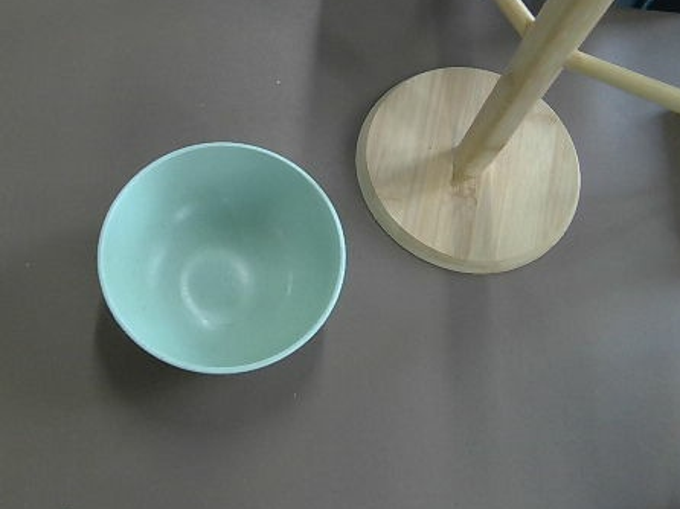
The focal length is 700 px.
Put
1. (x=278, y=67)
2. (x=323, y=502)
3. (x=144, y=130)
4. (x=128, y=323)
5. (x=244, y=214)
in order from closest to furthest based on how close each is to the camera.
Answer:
(x=128, y=323) → (x=323, y=502) → (x=244, y=214) → (x=144, y=130) → (x=278, y=67)

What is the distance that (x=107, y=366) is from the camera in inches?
15.86

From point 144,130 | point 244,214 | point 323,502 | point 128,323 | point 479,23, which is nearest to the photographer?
point 128,323

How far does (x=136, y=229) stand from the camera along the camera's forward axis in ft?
1.28

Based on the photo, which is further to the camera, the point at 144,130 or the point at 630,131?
the point at 630,131

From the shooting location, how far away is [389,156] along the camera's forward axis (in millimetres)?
463

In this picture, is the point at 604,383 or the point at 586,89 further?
the point at 586,89

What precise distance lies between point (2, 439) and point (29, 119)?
20.5 centimetres

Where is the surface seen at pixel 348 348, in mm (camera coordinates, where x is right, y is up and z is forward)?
(5, -56, 427)

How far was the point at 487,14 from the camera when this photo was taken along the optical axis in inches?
20.83

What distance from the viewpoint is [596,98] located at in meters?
0.52

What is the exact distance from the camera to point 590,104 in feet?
1.68

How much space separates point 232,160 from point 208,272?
0.227ft

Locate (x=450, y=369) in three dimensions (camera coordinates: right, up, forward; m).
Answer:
(0.066, -0.069, 0.432)

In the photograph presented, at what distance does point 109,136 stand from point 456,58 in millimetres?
251

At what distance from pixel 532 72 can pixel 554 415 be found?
20.2 centimetres

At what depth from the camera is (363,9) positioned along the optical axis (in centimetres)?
51.6

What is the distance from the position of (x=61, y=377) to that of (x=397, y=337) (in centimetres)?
19.9

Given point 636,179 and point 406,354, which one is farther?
point 636,179

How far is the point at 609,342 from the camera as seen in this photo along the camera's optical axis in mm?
453

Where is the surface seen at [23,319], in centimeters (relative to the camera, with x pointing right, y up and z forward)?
(-18.7, -3.9, 40.5)

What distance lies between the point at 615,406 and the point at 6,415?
355mm

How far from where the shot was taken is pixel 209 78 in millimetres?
478
